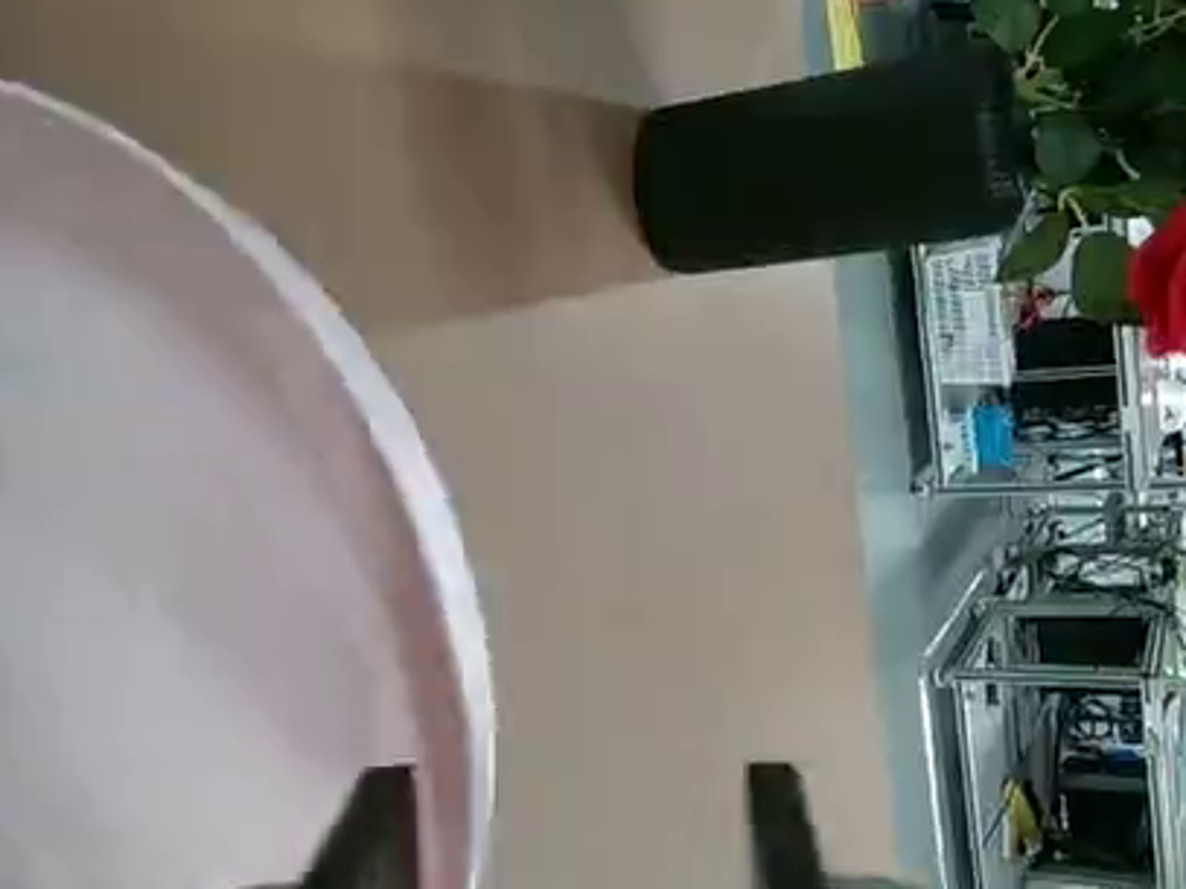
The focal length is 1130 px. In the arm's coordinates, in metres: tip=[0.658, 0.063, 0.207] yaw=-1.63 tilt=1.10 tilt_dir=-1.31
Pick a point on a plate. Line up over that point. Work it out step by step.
Plate: pixel (42, 552)
Where the gripper would land: (312, 778)
Offset right in the image ≈ -0.019 m
Offset up in the image ≈ 0.037 m
Image right, in the arm's axes = (cos(yaw), sin(yaw)) = (cos(-1.63), sin(-1.63)) = (-0.059, -0.998)
Image up, in the arm's axes = (-sin(yaw), cos(yaw)) = (0.998, -0.059)
Move = offset right · image right + offset up · image up = -0.019 · (-0.059, -0.998) + 0.037 · (0.998, -0.059) = (0.038, 0.017) m
New position = tip + move = (0.658, 0.063) + (0.038, 0.017) = (0.696, 0.080) m
Distance to move = √(0.038² + 0.017²) = 0.042 m
Lined up before moving (within 0.02 m)? 0.042 ≥ 0.02, so no
